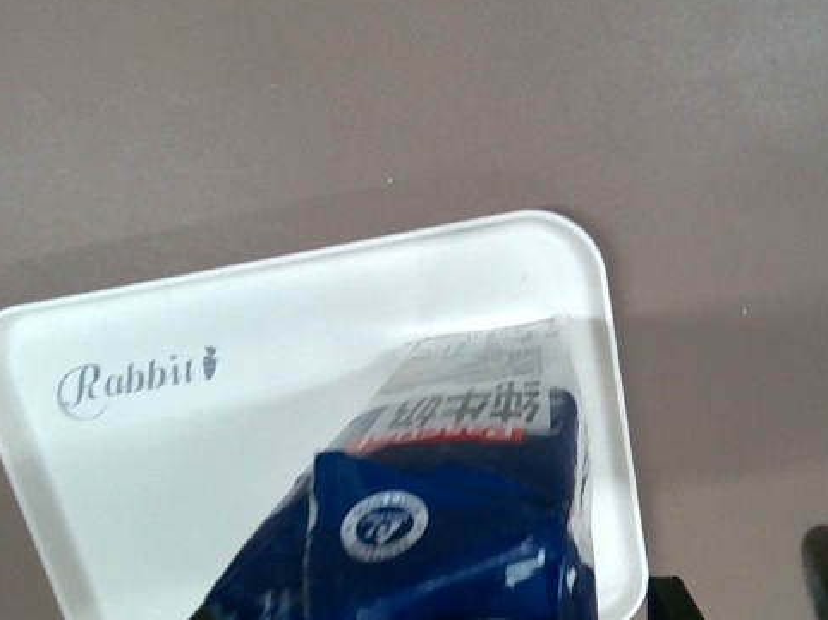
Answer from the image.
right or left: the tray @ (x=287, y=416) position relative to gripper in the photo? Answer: left
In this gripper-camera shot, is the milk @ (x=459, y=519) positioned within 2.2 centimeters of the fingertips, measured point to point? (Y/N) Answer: N
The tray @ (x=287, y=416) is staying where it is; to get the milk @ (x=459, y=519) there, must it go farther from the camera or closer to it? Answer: farther
